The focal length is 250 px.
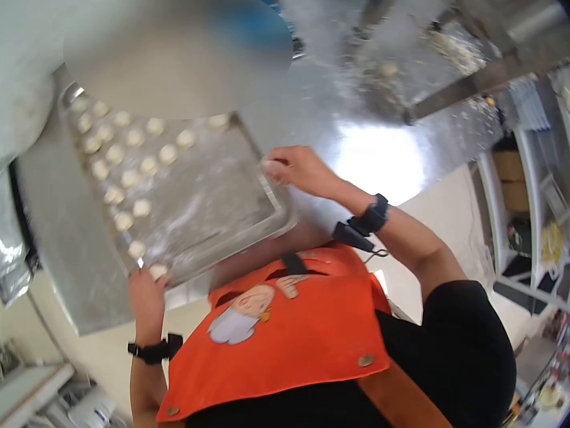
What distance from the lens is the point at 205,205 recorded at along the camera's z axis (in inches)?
18.96

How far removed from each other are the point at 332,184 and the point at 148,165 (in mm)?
366

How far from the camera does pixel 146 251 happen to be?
18.37 inches

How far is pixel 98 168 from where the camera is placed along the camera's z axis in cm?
43.8

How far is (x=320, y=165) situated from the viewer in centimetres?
35.6

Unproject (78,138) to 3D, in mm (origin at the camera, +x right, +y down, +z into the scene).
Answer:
(-485, -185, 413)

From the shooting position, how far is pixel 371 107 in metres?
0.516

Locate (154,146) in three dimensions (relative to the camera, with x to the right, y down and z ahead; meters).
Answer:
(-0.267, -0.143, 0.448)

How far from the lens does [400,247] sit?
35.5 cm

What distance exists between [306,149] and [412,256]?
0.768 ft

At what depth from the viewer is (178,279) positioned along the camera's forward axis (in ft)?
1.595

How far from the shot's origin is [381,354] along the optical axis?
17.1 centimetres

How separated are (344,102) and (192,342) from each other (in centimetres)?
55.0

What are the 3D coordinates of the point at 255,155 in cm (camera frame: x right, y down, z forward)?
(-5.9, -11.9, 49.1)

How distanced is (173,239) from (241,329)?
0.940 feet

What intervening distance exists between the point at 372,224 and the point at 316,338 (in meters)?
0.204

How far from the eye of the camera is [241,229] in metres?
0.499
